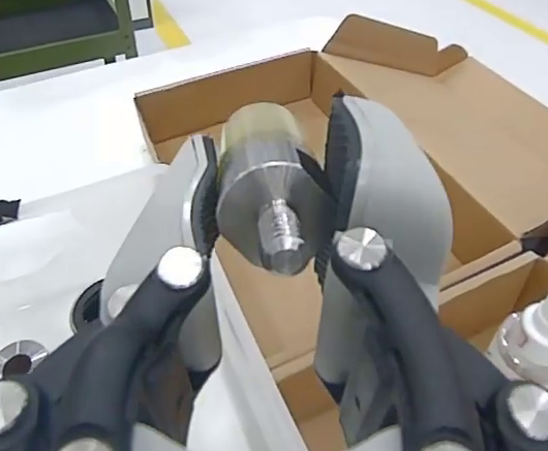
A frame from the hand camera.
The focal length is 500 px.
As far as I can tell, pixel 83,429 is 6.8 centimeters from the camera.
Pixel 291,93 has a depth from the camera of 57.7 centimeters.
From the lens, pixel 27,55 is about 98.9 centimeters away.
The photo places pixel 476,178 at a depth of 41.6 centimeters.
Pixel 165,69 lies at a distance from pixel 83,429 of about 64.1 centimeters.
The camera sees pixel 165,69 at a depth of 65.1 centimeters.
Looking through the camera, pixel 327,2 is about 216.6 centimeters away.
